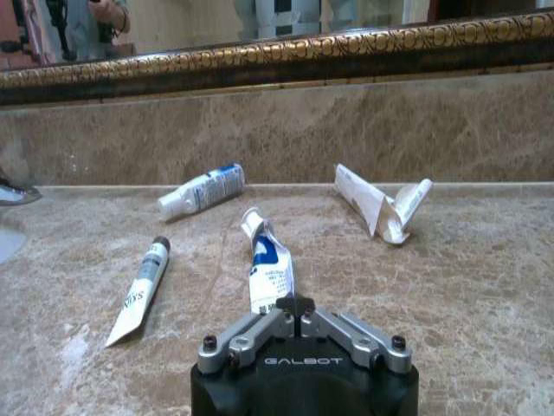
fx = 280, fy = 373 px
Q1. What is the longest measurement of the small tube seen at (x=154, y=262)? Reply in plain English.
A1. The estimated length of the small tube seen at (x=154, y=262) is 0.11 m.

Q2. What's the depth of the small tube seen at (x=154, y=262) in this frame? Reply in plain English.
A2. The small tube seen at (x=154, y=262) has a depth from the camera of 0.29 m.

